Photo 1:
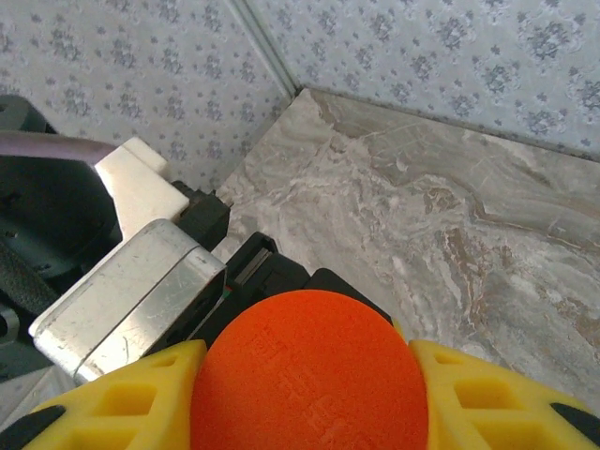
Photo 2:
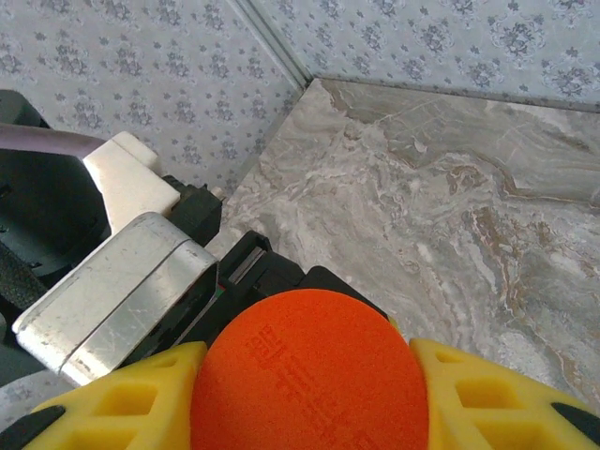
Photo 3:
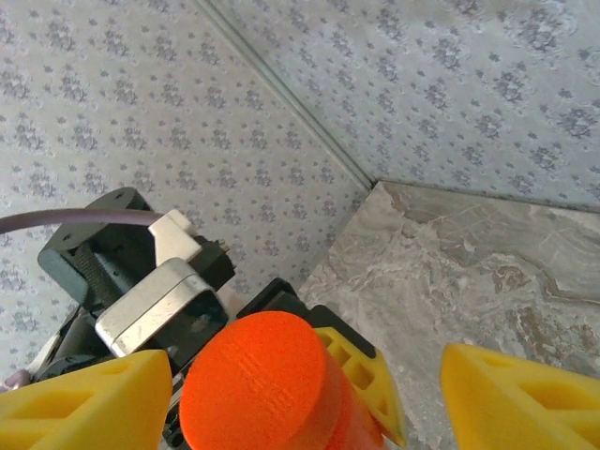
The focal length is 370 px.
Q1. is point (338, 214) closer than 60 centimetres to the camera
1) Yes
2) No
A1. 2

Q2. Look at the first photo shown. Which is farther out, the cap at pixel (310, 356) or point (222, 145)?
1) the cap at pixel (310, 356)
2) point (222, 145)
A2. 2

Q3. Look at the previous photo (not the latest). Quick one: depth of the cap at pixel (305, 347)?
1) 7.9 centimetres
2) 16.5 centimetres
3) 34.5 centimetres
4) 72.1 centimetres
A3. 1

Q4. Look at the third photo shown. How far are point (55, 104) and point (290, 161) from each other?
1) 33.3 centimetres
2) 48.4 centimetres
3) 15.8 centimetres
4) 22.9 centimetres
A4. 2

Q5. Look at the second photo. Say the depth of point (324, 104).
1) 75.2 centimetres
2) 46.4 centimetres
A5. 1

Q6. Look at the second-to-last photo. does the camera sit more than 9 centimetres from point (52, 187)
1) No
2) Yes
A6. 2

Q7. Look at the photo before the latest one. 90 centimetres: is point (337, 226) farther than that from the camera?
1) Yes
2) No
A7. 2

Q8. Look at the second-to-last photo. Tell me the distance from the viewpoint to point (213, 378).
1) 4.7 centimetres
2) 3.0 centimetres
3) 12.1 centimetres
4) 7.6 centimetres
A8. 4

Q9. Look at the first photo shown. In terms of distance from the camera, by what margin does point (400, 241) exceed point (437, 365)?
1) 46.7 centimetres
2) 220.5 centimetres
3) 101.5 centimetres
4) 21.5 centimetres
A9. 1

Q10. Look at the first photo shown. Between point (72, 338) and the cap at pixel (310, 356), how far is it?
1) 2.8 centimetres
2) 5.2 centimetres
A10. 2

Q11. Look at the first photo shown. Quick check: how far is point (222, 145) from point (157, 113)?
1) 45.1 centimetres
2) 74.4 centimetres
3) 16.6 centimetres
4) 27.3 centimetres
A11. 3

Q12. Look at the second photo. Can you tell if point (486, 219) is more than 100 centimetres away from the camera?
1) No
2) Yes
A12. 1

